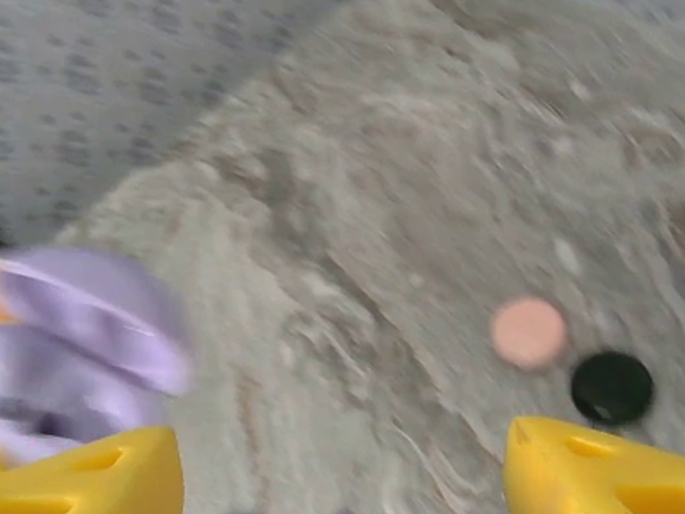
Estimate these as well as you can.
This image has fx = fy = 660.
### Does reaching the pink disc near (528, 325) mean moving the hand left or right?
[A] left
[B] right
B

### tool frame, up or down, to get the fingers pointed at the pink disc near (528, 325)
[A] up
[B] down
B

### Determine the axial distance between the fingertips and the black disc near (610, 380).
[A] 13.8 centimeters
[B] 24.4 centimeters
B

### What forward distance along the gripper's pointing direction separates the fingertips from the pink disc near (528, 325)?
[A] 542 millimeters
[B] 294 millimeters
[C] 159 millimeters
B

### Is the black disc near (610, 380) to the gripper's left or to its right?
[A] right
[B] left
A

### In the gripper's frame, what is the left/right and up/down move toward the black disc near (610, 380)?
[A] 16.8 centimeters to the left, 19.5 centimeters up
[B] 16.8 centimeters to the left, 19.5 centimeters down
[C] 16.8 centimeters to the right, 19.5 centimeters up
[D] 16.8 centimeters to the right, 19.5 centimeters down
D

